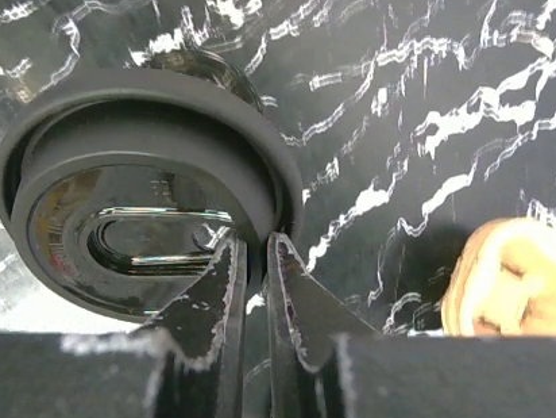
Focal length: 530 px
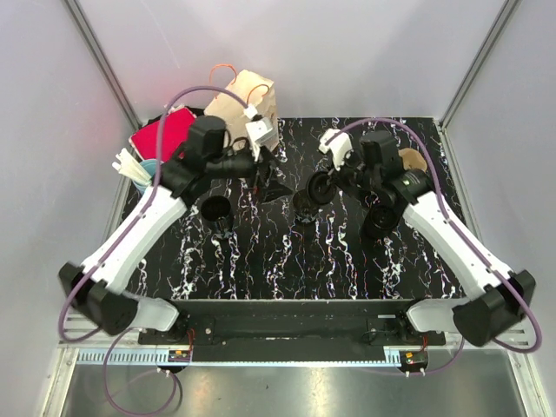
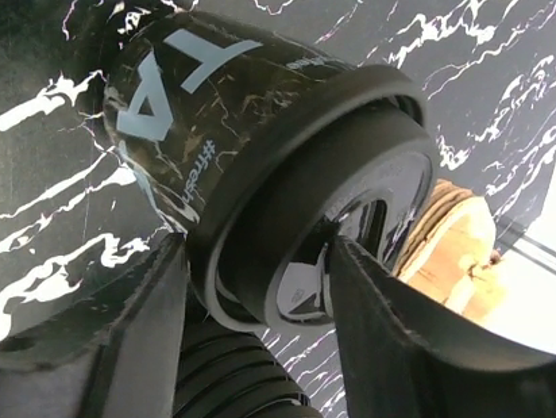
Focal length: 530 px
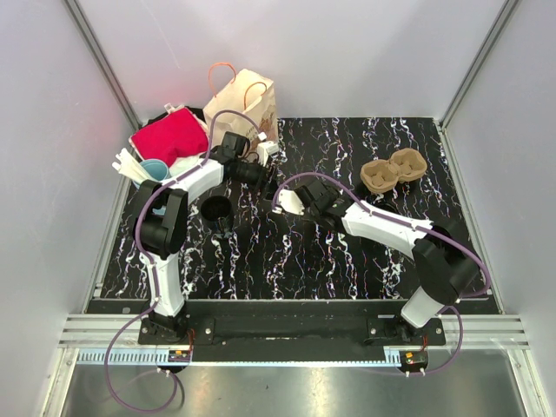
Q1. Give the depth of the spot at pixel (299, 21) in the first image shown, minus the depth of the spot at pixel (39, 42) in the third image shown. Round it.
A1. 24 cm.

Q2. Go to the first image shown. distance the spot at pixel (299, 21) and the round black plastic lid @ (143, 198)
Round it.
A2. 31 cm.

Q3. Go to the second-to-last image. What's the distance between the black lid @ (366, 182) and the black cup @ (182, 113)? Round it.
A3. 5 cm.

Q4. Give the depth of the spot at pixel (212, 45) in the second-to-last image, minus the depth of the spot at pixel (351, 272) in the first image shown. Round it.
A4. -26 cm.

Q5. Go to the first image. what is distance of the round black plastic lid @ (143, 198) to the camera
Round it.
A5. 14 cm.

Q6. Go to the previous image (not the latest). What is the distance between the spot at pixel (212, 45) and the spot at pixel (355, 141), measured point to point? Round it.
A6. 6 cm.

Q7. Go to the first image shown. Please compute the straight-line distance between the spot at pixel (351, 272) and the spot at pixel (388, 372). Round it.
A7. 38 cm.

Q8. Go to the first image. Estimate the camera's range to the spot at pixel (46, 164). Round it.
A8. 13 cm.

